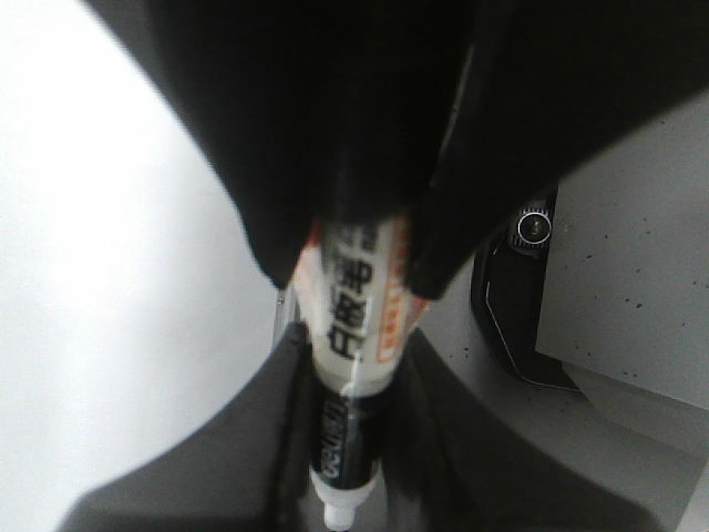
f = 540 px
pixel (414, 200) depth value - 7.5 cm
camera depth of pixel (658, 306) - 57.7 cm
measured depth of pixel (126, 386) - 30.6 cm
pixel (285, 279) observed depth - 9.7 cm
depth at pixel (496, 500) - 6.1 cm
